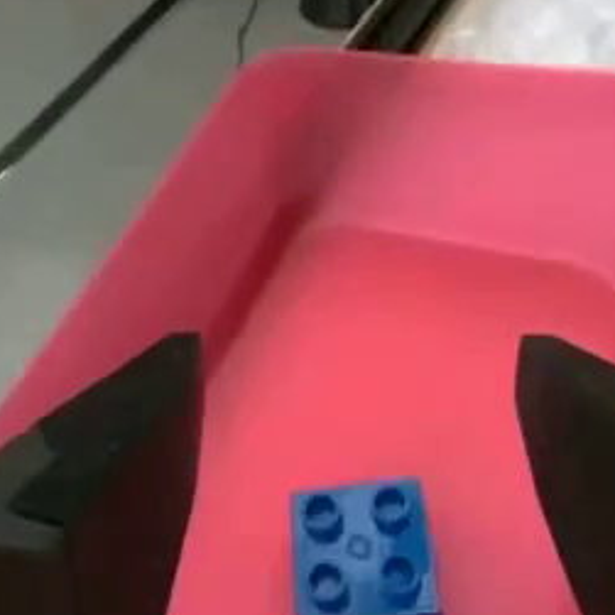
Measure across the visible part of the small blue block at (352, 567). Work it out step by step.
True size ≈ 3.2 cm
Edge pixels: (294, 574), (432, 558)
Apparent size = √((432 - 294)² + (574 - 558)²) = 139 px
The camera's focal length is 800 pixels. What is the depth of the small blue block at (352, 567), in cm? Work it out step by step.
Depth = focal length · true size / apparent size = 800 · 3.2 / 139 = 18.4 cm
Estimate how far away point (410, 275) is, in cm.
26.1
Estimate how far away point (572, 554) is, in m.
0.09
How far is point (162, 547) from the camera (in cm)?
8.6
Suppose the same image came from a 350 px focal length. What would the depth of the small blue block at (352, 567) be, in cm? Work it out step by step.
Depth = focal length · true size / apparent size = 350 · 3.2 / 139 = 8.1 cm
